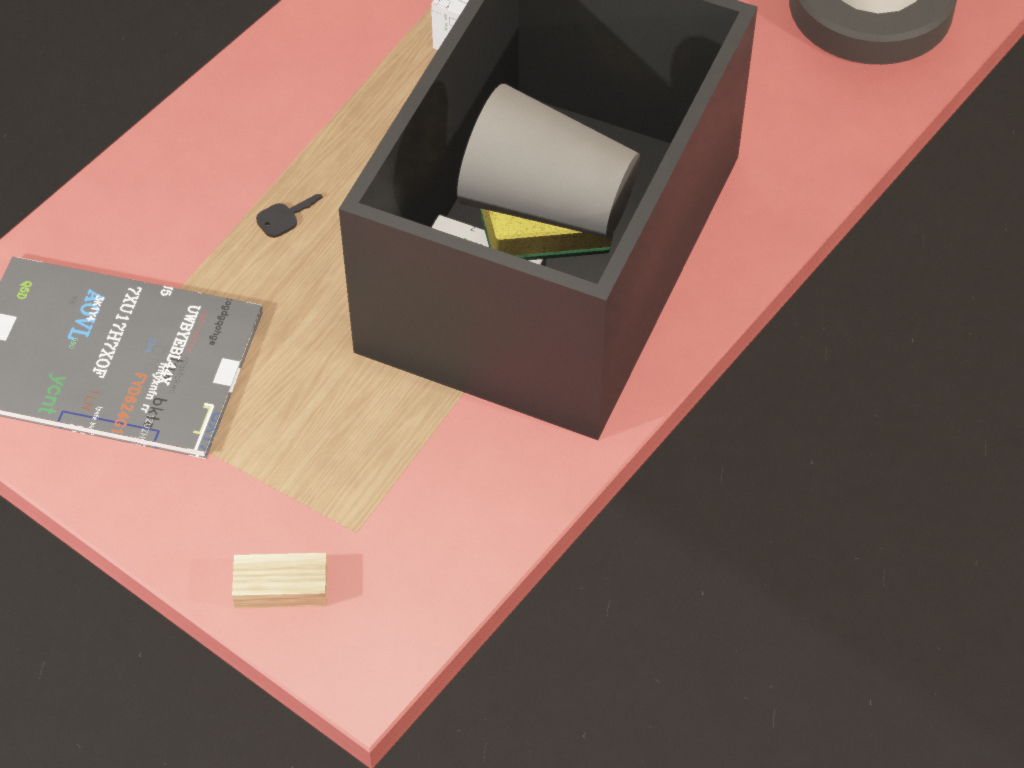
The depth of the block at x=280, y=580 is 1.49 m.
Along the camera's viewing axis, the point at x=383, y=338 is 1.59 m out.
When the cup at x=545, y=167 and the point at x=38, y=137 are compared by camera distance, the farther is the point at x=38, y=137.
Seen from the camera, the key at x=282, y=217 lies at a depth of 1.70 m.
The estimated depth of the book at x=119, y=355 from the camera is 1.61 m.
Seen from the camera, of the point at x=738, y=47 and the point at x=980, y=386 the further one is the point at x=980, y=386.
